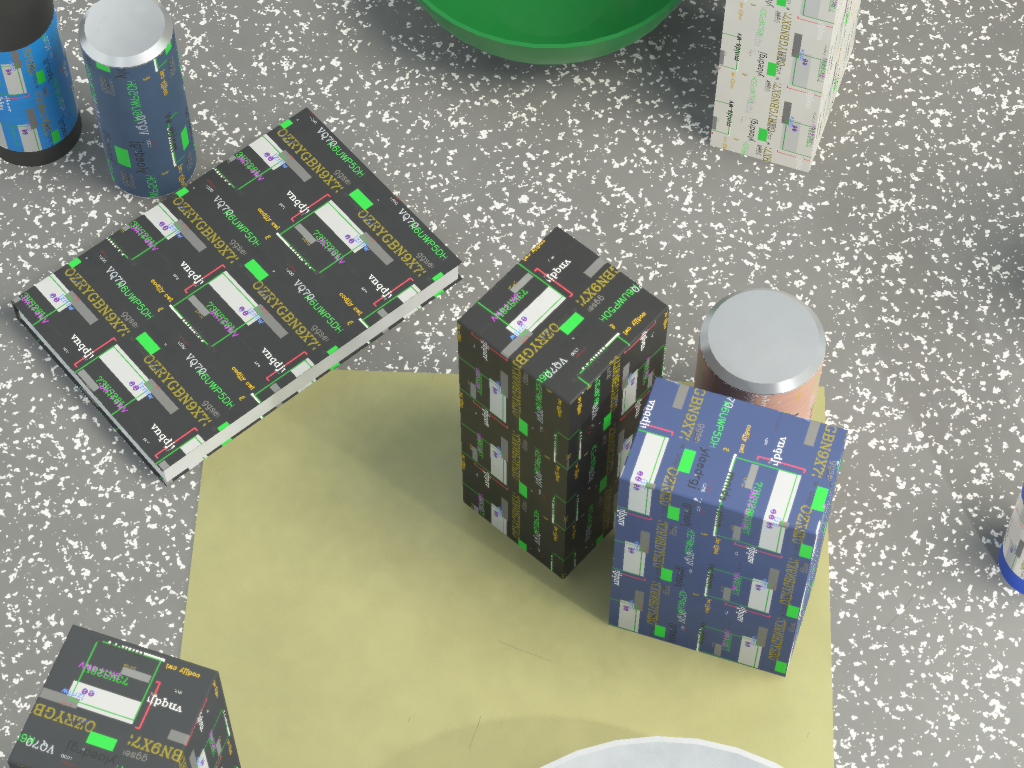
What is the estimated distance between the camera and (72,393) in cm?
146.2

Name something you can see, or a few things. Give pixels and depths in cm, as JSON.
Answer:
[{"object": "can", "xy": [138, 95], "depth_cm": 144.2}]

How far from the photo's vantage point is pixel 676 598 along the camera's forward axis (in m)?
1.333

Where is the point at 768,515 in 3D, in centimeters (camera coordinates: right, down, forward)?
(12.4, 6.3, 123.3)

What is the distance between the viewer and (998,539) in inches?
55.66

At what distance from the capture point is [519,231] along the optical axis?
1.520 metres

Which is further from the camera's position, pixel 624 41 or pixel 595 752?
pixel 624 41

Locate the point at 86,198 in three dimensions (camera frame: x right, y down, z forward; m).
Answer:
(-0.255, -0.111, 1.532)

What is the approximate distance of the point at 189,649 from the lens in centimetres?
137.8

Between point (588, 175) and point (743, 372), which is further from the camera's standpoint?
point (588, 175)

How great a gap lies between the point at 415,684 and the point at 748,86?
404 millimetres

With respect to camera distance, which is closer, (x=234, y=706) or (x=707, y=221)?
(x=234, y=706)

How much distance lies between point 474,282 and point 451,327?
34mm

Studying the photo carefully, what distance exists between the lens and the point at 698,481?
4.077ft

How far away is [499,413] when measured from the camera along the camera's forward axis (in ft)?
4.279

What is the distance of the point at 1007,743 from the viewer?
1.351 meters

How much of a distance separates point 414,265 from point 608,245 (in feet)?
0.388

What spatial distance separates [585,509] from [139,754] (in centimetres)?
31.2
